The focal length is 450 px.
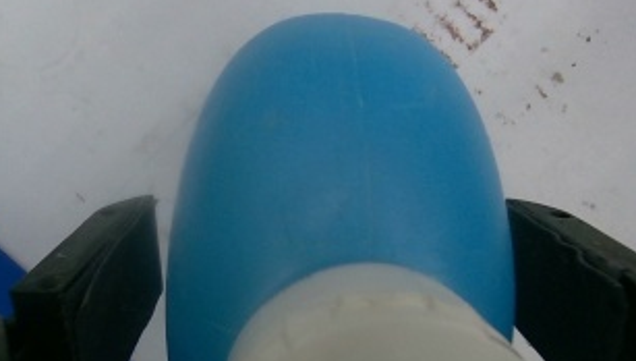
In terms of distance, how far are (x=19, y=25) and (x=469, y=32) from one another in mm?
212

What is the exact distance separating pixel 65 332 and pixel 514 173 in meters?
0.223

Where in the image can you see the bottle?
(340, 169)

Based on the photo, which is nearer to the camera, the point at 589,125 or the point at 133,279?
the point at 133,279

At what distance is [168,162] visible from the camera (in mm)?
216

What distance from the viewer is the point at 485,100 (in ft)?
0.751

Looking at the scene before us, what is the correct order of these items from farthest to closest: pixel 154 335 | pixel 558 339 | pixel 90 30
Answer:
pixel 154 335 > pixel 90 30 > pixel 558 339

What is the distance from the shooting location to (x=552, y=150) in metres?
0.237

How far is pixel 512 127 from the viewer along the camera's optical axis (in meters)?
0.233

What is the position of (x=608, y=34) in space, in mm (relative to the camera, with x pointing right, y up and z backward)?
(140, 71, -231)

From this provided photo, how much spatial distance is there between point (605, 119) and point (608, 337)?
0.655ft

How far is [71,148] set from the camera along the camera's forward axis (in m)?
0.209

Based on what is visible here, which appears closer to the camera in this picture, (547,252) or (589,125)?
(547,252)

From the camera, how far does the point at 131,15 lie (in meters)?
0.205

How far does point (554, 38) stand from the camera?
0.228 m

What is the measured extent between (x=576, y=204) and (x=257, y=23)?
0.186 m

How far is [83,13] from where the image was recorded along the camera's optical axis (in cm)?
20.2

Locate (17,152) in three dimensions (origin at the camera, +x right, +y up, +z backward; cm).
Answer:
(-14.6, 1.4, -20.7)
